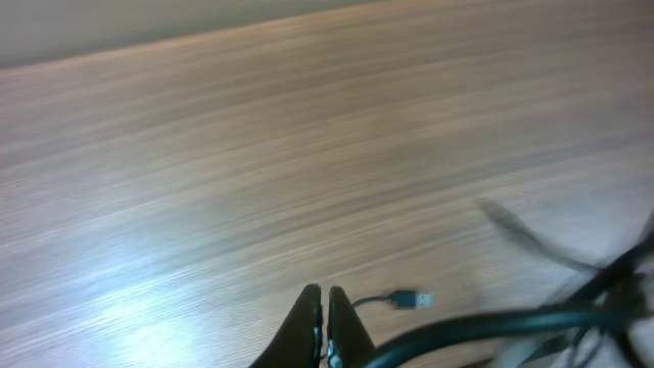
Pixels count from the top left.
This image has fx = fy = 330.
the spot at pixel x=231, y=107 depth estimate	33 centimeters.
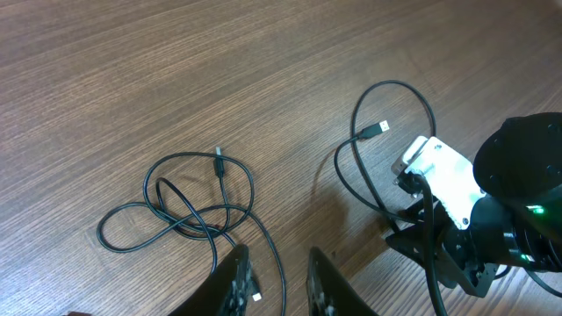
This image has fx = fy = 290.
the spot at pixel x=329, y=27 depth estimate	41 centimeters.
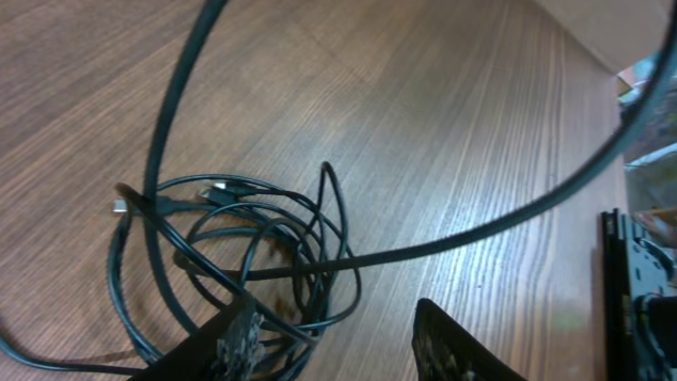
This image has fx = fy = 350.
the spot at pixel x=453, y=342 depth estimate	7 centimeters.
